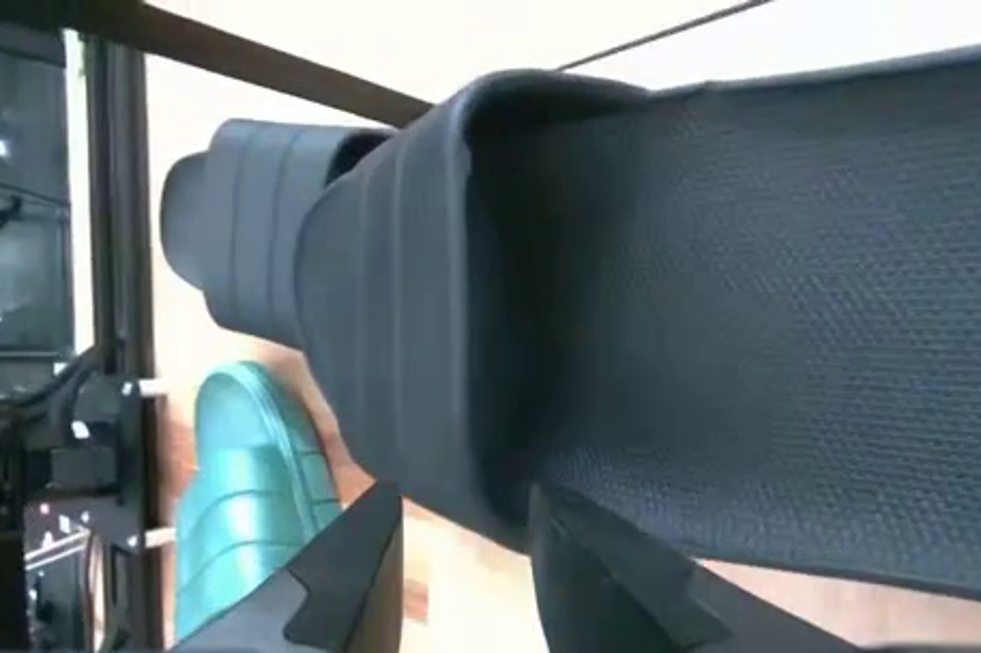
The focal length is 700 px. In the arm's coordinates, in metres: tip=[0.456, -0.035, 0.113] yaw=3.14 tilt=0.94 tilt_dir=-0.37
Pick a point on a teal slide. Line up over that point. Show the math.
Teal slide: pixel (258, 503)
Where the gripper would land: (611, 480)
Offset right in the picture ≈ -0.209 m
Offset up in the picture ≈ -0.046 m
Picture right, in the arm's axes = (cos(yaw), sin(yaw)) = (cos(3.14), sin(3.14)) = (-1.000, 0.002)
Picture up, in the arm's axes = (-sin(yaw), cos(yaw)) = (-0.002, -1.000)
Move = offset right × picture right + offset up × picture up = -0.209 × (-1.000, 0.002) + (-0.046) × (-0.002, -1.000) = (0.209, 0.046) m
Goal = tip + move = (0.456, -0.035) + (0.209, 0.046) = (0.665, 0.011) m
Length of the move = √(0.209² + 0.046²) = 0.214 m
Lined up to begin with (within 0.02 m)? 0.214 ≥ 0.02, so no
